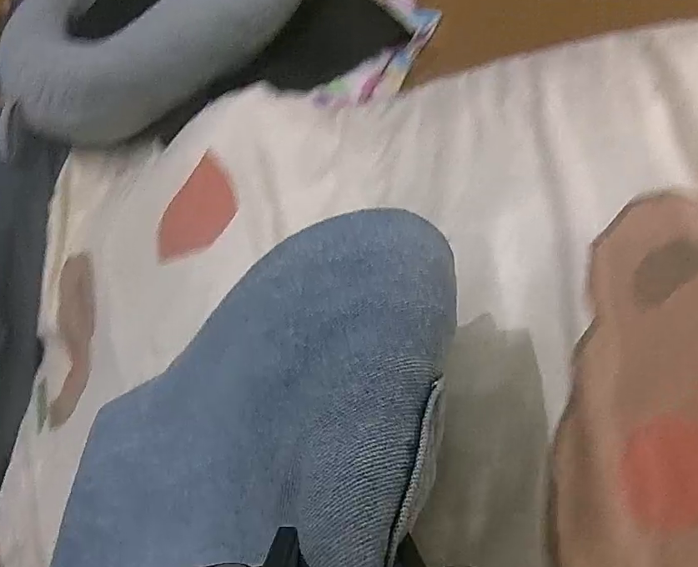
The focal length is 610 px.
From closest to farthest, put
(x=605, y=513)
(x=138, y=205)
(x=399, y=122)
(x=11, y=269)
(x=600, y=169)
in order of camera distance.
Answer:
(x=605, y=513) < (x=600, y=169) < (x=399, y=122) < (x=138, y=205) < (x=11, y=269)

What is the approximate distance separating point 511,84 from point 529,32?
0.305 feet

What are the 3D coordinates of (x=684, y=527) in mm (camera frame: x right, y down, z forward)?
(106, 72, 164)

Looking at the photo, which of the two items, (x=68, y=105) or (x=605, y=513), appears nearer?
(x=605, y=513)

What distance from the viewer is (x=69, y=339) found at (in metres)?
0.51

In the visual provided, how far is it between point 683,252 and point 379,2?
0.34 meters

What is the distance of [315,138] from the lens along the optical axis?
1.291 ft

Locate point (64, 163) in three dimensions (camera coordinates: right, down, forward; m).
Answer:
(-0.263, -0.121, 0.537)

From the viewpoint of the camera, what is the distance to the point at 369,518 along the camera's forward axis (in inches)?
4.55

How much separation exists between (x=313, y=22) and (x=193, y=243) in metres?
0.20

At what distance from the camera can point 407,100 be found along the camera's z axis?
0.38 metres

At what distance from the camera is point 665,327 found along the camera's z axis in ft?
0.67

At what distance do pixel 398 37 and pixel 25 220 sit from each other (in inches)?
14.34

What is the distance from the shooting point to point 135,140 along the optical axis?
1.684 ft

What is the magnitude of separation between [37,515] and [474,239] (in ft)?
1.38

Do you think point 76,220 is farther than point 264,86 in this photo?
Yes

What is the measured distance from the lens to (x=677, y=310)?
20.4cm

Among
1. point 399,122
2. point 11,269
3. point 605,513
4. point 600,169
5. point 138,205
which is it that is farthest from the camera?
point 11,269

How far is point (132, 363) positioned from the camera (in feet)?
1.39

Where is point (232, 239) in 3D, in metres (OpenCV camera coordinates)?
(-0.072, -0.028, 0.387)

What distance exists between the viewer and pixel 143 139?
505mm

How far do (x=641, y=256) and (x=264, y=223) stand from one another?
8.93 inches

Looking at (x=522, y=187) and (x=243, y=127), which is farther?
(x=243, y=127)
